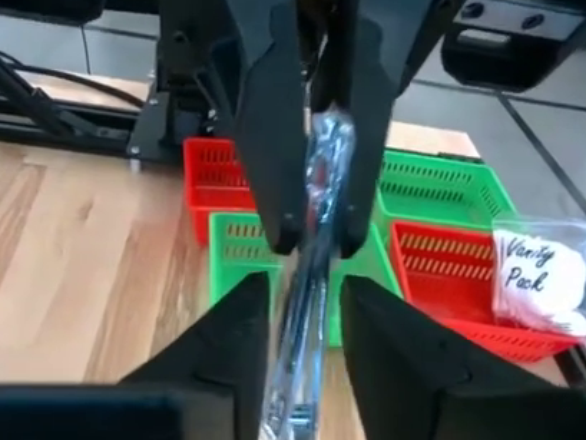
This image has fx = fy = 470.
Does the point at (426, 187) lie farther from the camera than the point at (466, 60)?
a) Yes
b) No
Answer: a) Yes
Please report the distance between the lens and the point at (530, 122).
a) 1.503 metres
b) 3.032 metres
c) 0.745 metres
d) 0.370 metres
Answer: b) 3.032 metres
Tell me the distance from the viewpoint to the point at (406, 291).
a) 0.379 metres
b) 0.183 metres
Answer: a) 0.379 metres
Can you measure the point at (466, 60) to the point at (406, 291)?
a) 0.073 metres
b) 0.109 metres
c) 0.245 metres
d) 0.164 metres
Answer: c) 0.245 metres
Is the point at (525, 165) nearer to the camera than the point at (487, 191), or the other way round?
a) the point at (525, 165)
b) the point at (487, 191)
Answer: b) the point at (487, 191)
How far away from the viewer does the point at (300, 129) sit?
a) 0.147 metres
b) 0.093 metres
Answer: b) 0.093 metres
